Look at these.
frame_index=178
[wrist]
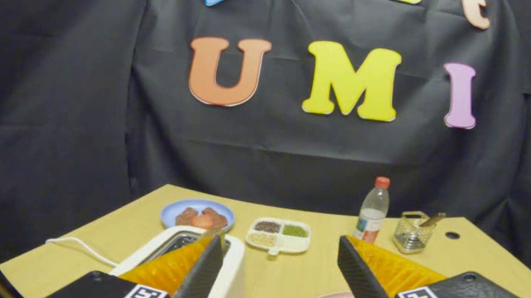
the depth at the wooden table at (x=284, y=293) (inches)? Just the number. 14.8
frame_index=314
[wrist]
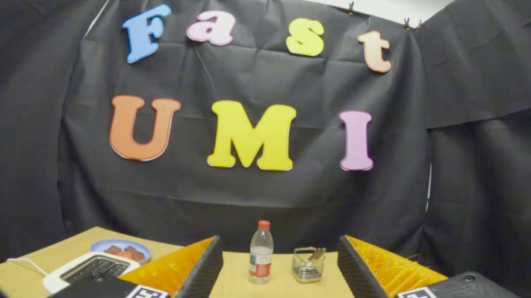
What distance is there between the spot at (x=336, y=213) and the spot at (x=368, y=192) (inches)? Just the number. 7.6
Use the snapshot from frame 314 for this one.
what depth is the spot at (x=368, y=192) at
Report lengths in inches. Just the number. 41.1
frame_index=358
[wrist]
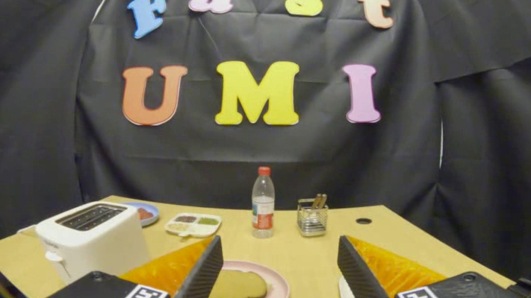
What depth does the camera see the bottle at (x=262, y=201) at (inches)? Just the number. 25.2
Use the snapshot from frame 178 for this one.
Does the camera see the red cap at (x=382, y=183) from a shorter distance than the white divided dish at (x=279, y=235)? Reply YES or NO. YES
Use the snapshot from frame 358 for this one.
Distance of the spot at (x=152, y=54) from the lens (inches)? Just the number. 38.5
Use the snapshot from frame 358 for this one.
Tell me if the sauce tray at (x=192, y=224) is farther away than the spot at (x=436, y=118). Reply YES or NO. NO
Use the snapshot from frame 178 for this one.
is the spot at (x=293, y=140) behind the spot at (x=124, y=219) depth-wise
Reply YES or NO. YES
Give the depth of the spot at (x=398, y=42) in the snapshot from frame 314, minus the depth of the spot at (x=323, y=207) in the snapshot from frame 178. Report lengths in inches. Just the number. 7.3
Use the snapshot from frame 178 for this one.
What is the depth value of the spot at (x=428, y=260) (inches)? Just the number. 17.6
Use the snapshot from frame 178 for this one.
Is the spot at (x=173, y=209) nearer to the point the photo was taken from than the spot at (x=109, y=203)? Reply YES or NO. YES
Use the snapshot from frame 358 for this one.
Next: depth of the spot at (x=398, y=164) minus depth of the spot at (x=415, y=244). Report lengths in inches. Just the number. 18.8
